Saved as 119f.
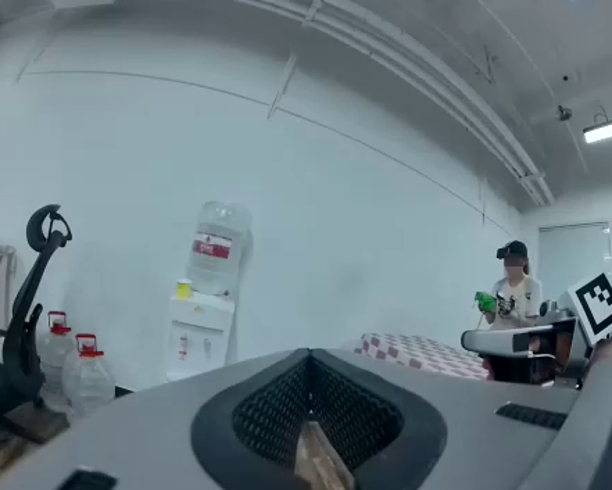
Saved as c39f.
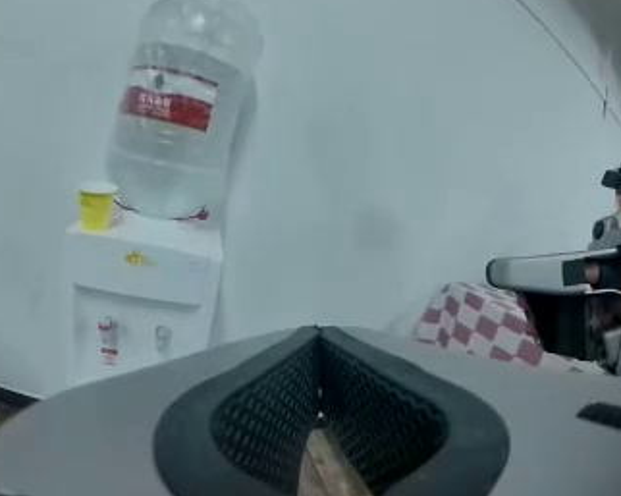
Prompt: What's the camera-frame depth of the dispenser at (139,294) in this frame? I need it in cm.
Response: 50

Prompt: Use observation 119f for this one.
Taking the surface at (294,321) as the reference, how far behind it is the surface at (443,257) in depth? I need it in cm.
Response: 45

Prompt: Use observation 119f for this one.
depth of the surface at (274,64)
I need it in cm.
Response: 132

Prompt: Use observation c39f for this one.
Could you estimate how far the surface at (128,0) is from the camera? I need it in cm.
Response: 51

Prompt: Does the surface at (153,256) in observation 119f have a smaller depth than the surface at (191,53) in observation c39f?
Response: no

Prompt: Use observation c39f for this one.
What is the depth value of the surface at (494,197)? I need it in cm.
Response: 115

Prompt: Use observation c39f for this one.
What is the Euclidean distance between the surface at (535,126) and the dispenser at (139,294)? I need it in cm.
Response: 170

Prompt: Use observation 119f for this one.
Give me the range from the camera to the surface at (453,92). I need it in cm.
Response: 130

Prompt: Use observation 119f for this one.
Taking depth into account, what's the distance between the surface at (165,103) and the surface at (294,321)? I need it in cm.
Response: 167

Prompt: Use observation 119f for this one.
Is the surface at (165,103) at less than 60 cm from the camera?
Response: no

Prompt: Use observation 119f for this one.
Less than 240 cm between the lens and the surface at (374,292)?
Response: yes

